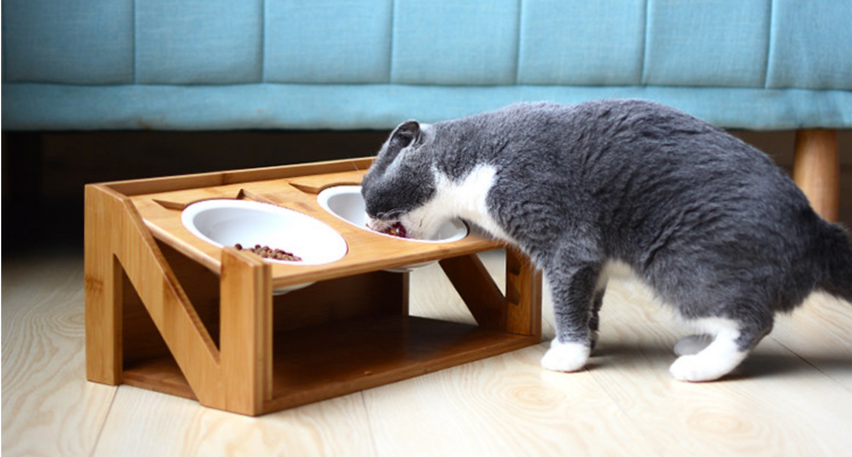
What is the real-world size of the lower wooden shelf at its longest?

Roughly 34.2 cm.

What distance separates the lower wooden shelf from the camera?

Roughly 119.5 cm.

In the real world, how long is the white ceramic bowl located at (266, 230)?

Roughly 14.0 cm.

